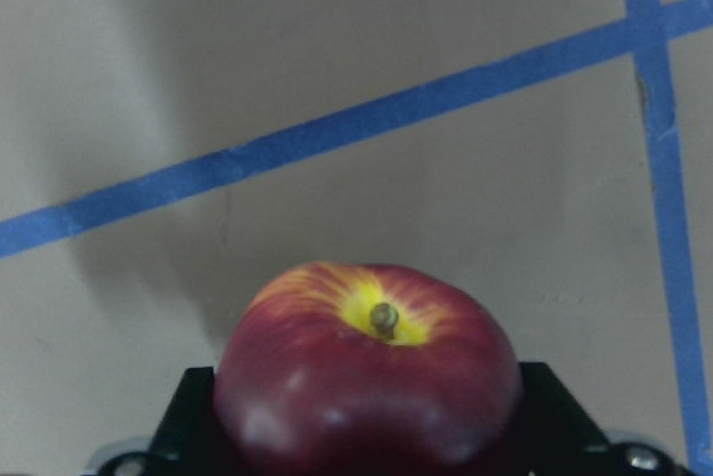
**Tell me how to nudge the arm so it's aiming right at the red apple @ (358, 369). [mm] A rough figure will do. Just the number. Positive means right and up.**
[-4, 24]

